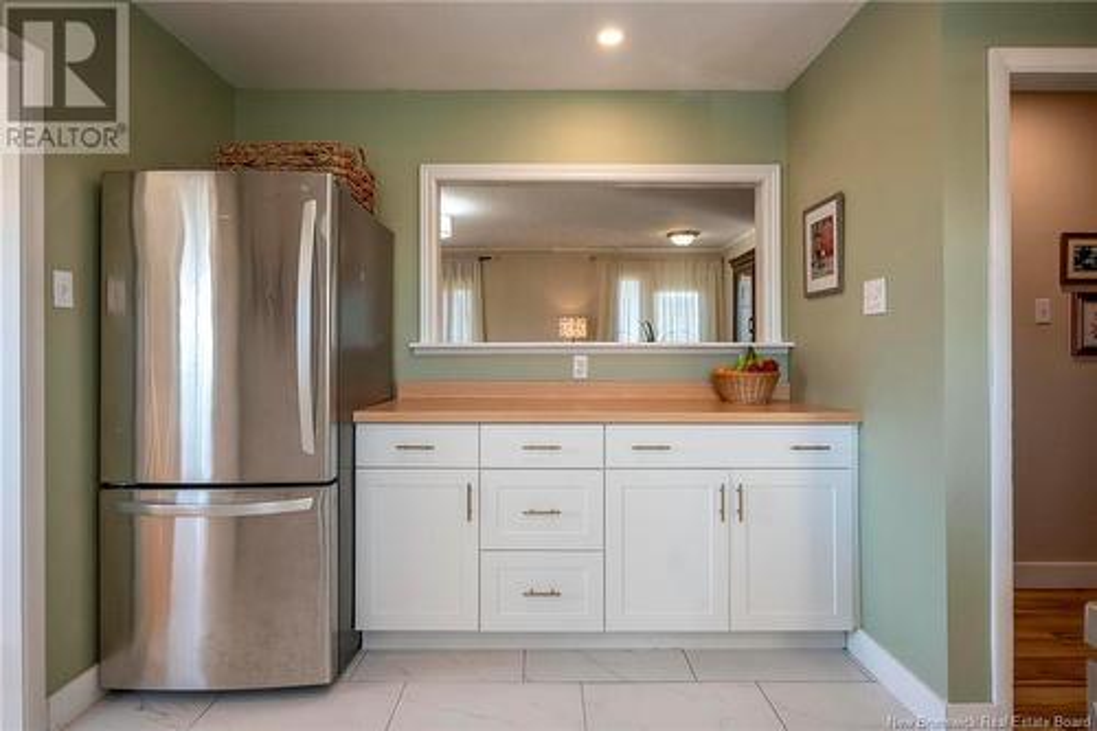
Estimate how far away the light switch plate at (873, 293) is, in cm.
227.3
